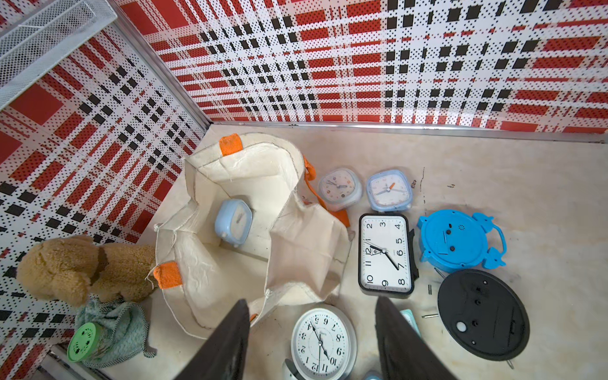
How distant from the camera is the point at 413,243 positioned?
1.486 ft

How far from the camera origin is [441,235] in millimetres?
410

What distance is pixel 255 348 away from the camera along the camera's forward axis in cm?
43.9

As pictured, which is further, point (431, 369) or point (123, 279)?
point (123, 279)

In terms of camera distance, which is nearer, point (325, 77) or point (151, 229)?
point (325, 77)

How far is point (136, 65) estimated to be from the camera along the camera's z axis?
0.66 m

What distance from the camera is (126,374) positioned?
0.48 metres

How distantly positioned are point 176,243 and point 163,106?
0.58 meters

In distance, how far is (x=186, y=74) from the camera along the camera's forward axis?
2.374ft

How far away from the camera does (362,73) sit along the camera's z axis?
564mm

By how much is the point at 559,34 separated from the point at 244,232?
0.73 m

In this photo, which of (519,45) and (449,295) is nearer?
(449,295)

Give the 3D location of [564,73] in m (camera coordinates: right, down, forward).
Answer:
(0.519, -0.217, 0.426)

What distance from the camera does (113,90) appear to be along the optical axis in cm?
61.9

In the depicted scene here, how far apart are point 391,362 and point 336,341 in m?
0.34

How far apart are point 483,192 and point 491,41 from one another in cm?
28.3

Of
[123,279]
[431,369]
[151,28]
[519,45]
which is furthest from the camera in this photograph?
[151,28]

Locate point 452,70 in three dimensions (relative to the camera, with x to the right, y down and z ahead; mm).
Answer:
(339, -254, 493)

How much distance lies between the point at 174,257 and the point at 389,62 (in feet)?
1.95

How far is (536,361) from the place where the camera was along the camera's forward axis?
32.5 cm

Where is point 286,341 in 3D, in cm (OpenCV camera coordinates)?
(-3.4, 27.6, 43.0)

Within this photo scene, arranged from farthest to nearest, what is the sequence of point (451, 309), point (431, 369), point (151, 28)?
point (151, 28) > point (451, 309) > point (431, 369)

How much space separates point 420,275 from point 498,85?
436 millimetres
